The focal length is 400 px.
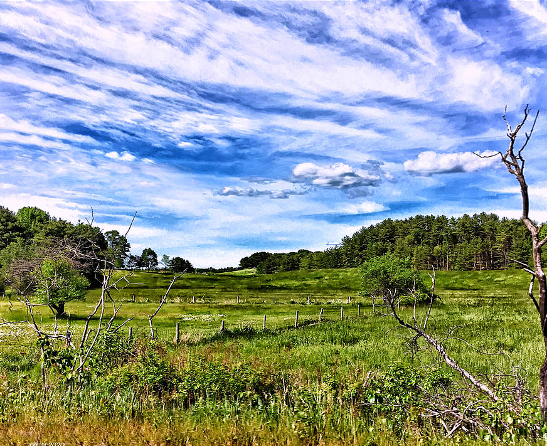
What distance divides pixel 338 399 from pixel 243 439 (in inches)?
112

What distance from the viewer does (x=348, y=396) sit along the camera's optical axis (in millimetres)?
7244

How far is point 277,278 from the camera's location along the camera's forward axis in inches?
2761

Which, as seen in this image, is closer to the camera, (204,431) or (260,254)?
(204,431)

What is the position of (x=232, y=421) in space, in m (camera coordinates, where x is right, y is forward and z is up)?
(-0.56, 5.52, -2.72)

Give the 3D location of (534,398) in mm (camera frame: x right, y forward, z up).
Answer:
(3745, 5768, -2518)

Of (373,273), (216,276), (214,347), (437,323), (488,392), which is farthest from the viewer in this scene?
(216,276)

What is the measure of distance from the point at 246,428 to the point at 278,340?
15857mm

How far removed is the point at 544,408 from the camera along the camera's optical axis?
16.9 ft

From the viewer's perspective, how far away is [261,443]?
16.3 feet

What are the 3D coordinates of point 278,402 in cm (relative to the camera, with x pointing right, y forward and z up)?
(9, 739, -329)

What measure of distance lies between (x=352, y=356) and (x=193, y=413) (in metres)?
11.2

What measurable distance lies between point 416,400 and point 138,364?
17.2 ft

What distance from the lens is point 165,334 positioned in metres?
22.0

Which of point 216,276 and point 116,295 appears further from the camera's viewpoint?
point 216,276

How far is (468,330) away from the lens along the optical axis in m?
22.8

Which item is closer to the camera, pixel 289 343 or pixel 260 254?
pixel 289 343

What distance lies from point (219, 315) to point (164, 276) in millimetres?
28510

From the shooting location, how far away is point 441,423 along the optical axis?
20.3 feet

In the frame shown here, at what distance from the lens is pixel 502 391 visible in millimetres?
5838

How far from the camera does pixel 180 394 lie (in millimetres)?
7202

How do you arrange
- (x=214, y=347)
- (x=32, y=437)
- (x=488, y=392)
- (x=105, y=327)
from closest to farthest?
1. (x=32, y=437)
2. (x=488, y=392)
3. (x=105, y=327)
4. (x=214, y=347)

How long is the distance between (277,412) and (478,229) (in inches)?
3022
